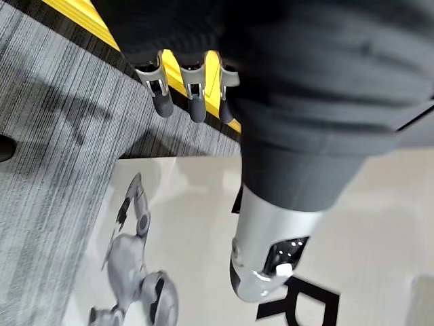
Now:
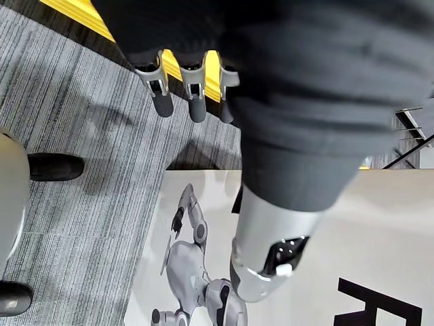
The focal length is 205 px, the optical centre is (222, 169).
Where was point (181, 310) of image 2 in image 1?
[117, 307]
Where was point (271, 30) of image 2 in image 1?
on the gripper
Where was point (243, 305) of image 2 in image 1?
[176, 297]
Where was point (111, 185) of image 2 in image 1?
[50, 171]
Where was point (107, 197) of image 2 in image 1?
[44, 186]
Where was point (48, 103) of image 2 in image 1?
out of view
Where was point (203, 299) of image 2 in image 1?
[139, 294]
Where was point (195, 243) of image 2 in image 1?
[137, 235]
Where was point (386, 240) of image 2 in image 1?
hidden
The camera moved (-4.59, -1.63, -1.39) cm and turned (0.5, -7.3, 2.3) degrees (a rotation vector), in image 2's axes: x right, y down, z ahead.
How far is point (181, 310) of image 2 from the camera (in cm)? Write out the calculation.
In image 1: (117, 307)
Lens distortion: small
With the camera's turn undone = (117, 307) rotated by (-0.5, 7.3, -2.3) degrees = (153, 306)
Disparity in x = 153 − 181 = -28 px
Pixels from centre = 153 − 222 = -69 px
Depth = (focal length × move right − pixels from centre × move ahead) ÷ disparity = (205 × (-4.59) − (-69) × (-1.39)) ÷ (-28) = (-940.95 − 95.91) ÷ (-28) = -1036.86 ÷ (-28) = 37.0 cm
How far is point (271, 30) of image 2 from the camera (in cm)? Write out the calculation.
In image 1: it moves with the camera, so can't triangulate
Depth by eye ≈ 4.8 cm
